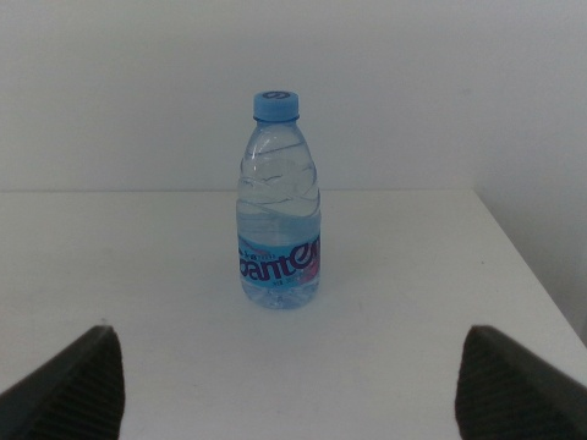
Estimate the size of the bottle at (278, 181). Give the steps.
Physical size ≈ 16.6 cm
Edge pixels: (278, 92), (278, 308)
Apparent size = 308 - 92 = 216 px
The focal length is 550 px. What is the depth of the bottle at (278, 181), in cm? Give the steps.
Depth = focal length · physical size / apparent size = 550 · 16.6 / 216 = 42.3 cm
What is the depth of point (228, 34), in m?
0.573
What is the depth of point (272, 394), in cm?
36.0
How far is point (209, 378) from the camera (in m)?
0.374
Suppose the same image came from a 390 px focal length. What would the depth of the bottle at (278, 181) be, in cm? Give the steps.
Depth = focal length · physical size / apparent size = 390 · 16.6 / 216 = 30.0 cm
